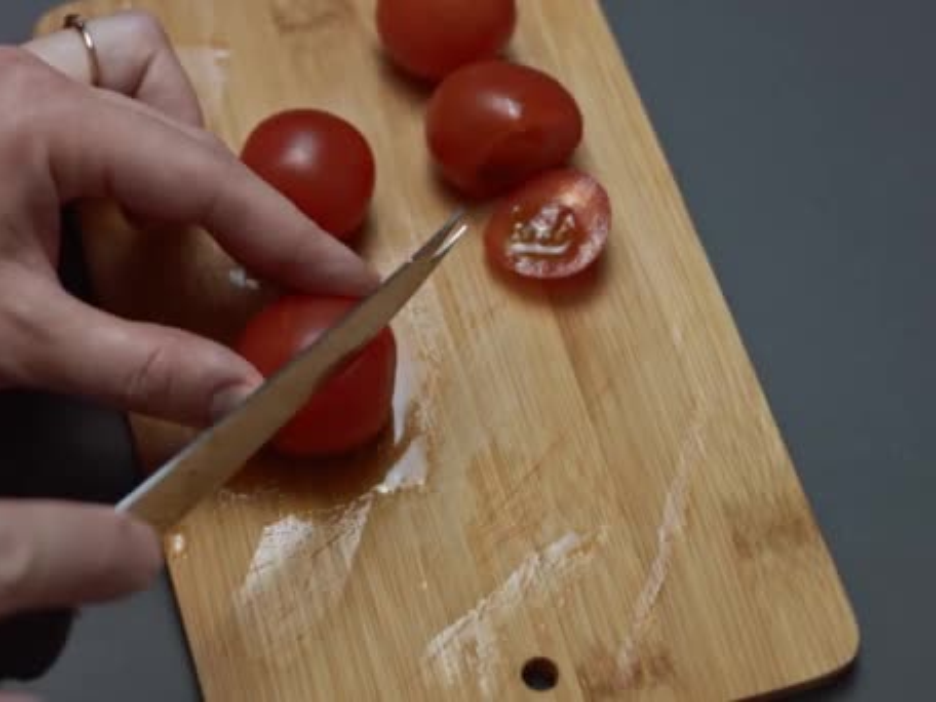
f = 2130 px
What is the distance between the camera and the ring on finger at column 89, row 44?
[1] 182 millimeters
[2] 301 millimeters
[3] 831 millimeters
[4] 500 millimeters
4
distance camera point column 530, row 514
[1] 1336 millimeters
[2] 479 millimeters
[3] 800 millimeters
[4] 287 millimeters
2
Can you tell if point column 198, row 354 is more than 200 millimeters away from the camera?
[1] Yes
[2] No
1
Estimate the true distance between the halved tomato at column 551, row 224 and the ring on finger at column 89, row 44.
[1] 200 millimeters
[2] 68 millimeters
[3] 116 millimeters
3
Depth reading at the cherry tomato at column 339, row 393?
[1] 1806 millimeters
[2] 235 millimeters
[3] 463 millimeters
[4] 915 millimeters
3
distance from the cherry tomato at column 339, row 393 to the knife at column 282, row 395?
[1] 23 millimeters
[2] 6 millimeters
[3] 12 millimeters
1
